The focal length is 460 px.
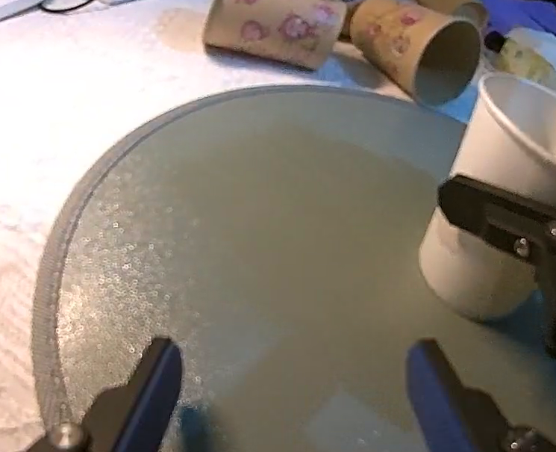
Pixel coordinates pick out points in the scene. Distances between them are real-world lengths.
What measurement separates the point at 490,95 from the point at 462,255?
0.202 ft

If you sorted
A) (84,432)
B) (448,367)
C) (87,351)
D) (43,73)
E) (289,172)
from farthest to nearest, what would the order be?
1. (43,73)
2. (289,172)
3. (87,351)
4. (448,367)
5. (84,432)

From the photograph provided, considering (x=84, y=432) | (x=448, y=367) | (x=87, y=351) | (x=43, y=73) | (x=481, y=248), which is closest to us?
(x=84, y=432)

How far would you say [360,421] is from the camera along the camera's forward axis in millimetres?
136

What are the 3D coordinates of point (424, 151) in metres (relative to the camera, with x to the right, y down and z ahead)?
(0.087, -0.045, 0.260)

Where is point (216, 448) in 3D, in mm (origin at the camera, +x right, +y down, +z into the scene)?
(-18, 64, 121)

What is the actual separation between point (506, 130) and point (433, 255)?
0.068 metres

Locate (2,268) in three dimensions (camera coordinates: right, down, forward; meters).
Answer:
(-0.102, 0.015, 0.146)

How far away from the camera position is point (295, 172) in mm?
218

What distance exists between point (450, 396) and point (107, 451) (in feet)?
0.228

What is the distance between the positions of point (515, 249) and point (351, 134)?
148mm

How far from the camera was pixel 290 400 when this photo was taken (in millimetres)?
137

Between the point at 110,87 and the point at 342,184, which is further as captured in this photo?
the point at 110,87

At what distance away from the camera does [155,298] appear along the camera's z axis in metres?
0.152

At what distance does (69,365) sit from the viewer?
0.416ft

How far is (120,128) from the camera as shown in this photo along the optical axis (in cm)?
21.8

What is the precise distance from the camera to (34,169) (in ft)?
0.606

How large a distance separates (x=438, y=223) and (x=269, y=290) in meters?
0.073

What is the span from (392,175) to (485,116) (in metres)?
0.099

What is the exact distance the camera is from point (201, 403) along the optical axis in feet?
0.426

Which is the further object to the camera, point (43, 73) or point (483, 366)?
point (43, 73)

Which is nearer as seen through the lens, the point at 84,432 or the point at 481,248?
the point at 84,432

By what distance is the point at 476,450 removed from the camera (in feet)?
0.229
